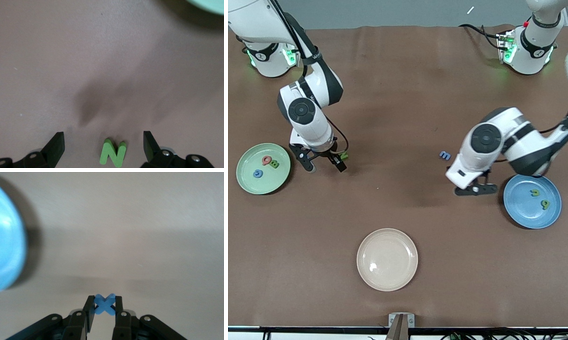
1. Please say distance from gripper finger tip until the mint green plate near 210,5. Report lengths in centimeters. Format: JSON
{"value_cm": 17.3}
